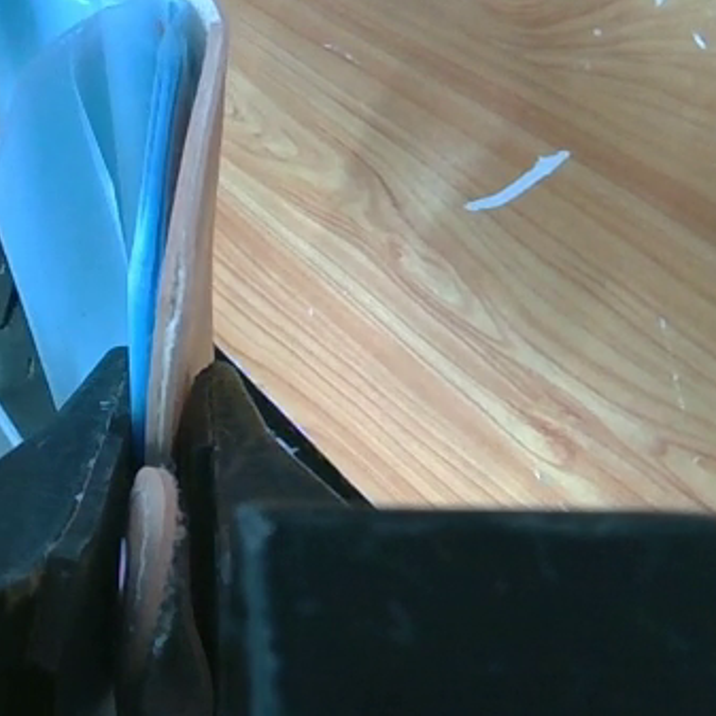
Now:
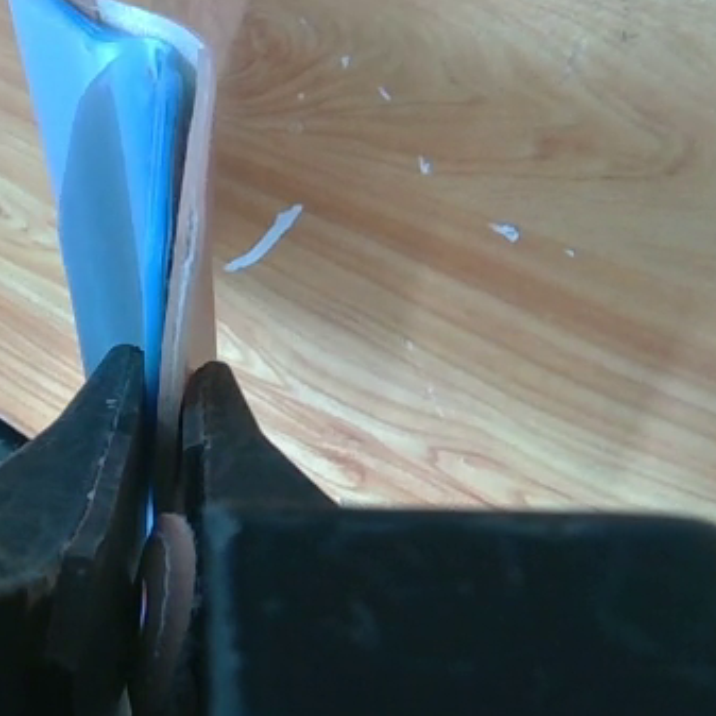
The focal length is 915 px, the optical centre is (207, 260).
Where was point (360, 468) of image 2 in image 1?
[570, 445]
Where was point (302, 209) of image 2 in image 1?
[569, 156]
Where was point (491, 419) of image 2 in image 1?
out of view
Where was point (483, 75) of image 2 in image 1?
out of view
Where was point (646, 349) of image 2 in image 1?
out of view
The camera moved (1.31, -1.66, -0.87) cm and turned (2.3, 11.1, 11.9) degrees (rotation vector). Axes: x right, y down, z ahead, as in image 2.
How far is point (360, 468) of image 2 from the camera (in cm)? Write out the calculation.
Match in image 1: (570, 445)
Lens distortion: small
With the camera's turn undone = (570, 445) rotated by (-2.3, -11.1, -11.9) degrees = (412, 414)
Disparity in y = 414 - 468 = -54 px
Pixels from centre = 414 - 260 = 154 px
Depth = (focal length * move down - pixels from centre * move ahead) / disparity = (915 * (-1.66) - 154 * (-0.87)) / (-54) = (-1518.9 - (-133.98)) / (-54) = -1384.92 / (-54) = 25.6 cm
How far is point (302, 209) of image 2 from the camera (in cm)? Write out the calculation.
Match in image 1: (569, 156)
Lens distortion: small
With the camera's turn undone = (569, 156) rotated by (-2.3, -11.1, -11.9) degrees = (353, 147)
Disparity in y = 147 - 209 = -62 px
Pixels from centre = 147 - 260 = -113 px
Depth = (focal length * move down - pixels from centre * move ahead) / disparity = (915 * (-1.66) - (-113) * (-0.87)) / (-62) = (-1518.9 - 98.31) / (-62) = -1617.21 / (-62) = 26.1 cm
